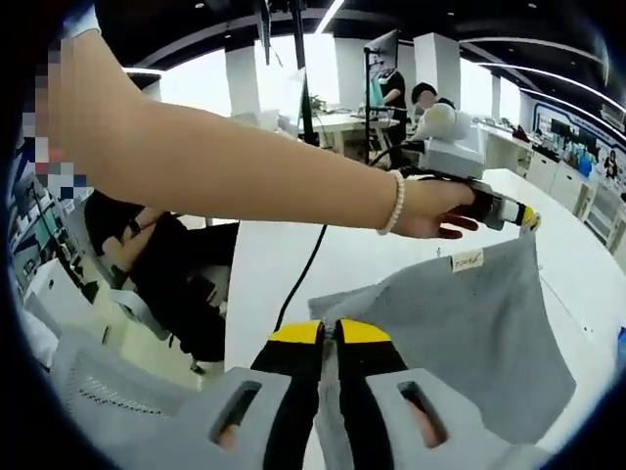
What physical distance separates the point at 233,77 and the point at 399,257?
5.049 m

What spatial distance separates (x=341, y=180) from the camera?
6.04 inches

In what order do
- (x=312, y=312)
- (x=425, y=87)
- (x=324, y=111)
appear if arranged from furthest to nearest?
(x=324, y=111) > (x=425, y=87) > (x=312, y=312)

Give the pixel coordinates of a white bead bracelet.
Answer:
(398, 204)

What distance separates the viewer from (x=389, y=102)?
1.790 m

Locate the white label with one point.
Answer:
(467, 260)

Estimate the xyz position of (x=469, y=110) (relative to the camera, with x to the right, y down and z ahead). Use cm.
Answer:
(341.4, -279.9, 337.5)

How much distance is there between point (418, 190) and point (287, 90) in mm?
651

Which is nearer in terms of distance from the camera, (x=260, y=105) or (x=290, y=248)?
(x=290, y=248)

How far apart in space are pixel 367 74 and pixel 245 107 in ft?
11.671

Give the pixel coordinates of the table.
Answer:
[264, 259]

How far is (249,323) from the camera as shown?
25.9 cm

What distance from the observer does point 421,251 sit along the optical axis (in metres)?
0.345

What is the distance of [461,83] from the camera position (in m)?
3.020

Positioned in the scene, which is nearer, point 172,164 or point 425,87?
point 172,164

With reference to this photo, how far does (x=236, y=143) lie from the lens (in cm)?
12.1

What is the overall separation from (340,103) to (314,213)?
15.544 ft

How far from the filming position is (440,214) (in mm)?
187

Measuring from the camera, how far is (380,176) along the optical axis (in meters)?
0.170

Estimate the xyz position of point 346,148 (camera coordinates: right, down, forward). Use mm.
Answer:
(306, -1083, 2627)
